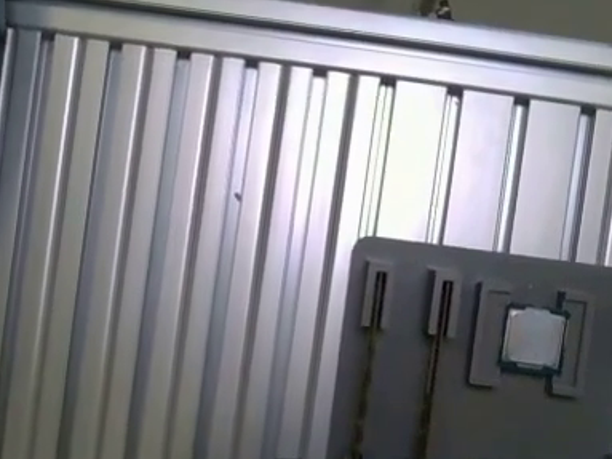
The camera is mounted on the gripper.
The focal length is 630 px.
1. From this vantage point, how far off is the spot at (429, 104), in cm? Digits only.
37
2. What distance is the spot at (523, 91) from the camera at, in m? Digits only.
0.37
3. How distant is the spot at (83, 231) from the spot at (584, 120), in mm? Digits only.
298
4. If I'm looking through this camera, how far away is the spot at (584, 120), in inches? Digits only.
14
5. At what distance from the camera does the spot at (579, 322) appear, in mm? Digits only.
340
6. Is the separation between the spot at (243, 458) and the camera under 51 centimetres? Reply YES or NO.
YES
